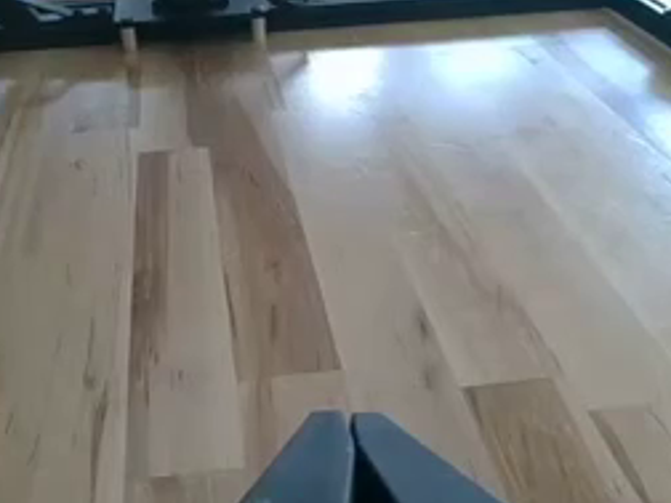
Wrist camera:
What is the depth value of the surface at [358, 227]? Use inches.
~18 inches.
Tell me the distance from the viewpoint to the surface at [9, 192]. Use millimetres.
~489 millimetres.
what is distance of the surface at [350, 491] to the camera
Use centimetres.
~8 centimetres.
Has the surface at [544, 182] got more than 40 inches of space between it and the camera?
No.
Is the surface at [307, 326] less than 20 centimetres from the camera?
No.
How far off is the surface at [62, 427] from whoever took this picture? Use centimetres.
~33 centimetres.
